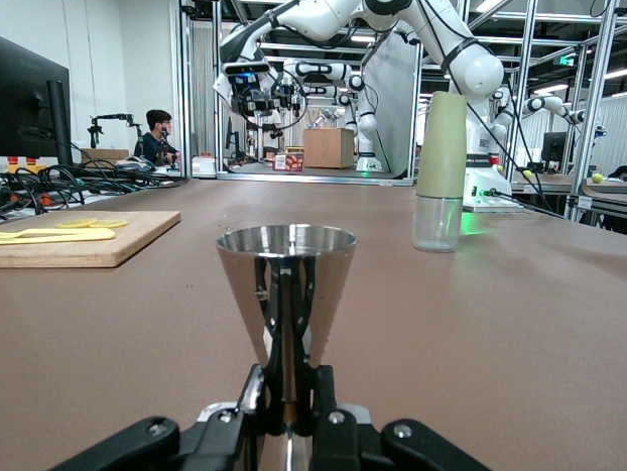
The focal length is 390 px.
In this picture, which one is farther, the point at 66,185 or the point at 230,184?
the point at 230,184

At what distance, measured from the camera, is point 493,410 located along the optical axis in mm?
227

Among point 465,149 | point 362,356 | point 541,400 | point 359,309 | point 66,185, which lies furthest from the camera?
point 66,185

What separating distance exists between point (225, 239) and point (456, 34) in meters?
1.03

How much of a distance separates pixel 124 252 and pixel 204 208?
47.5 centimetres

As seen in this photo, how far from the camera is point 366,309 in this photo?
0.37 metres

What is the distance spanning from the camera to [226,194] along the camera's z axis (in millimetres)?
1278

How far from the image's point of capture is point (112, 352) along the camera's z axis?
0.912 feet

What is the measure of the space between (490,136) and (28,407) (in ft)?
3.67

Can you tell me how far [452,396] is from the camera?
239 mm

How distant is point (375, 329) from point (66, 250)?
15.46 inches

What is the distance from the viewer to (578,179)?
70.91 inches

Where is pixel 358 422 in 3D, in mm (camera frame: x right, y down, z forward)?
(15, 64, 133)

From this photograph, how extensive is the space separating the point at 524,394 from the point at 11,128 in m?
1.38

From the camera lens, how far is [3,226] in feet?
1.97

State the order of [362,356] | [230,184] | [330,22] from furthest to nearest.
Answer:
[230,184]
[330,22]
[362,356]

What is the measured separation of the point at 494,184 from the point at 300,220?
57.9cm

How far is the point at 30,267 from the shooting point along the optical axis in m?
0.46

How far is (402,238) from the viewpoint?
0.69m

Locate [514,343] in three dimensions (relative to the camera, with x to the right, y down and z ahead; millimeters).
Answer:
(162, 87, 311)

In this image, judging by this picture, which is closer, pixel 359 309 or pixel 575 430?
pixel 575 430

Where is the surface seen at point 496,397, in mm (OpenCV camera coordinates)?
(114, 101, 239)

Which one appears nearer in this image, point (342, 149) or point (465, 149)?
point (465, 149)
